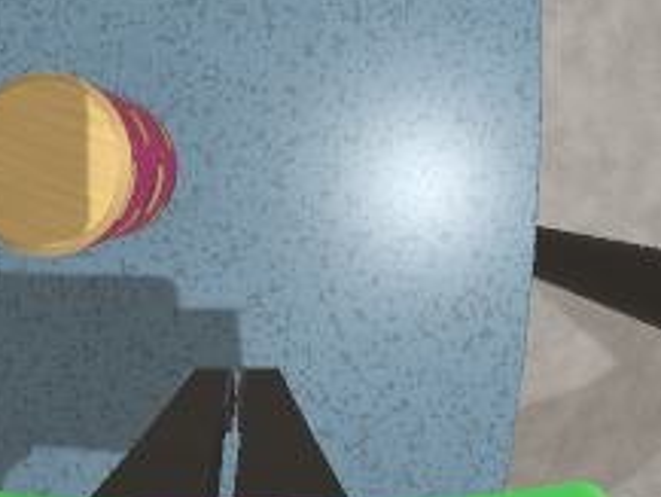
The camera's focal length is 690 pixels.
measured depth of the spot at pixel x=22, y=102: 24.6 cm
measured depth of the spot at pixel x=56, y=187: 25.1 cm
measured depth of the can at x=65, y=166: 25.0 cm
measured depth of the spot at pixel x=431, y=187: 36.7 cm
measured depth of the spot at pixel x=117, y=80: 35.4 cm
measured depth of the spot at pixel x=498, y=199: 37.0 cm
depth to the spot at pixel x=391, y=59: 35.9 cm
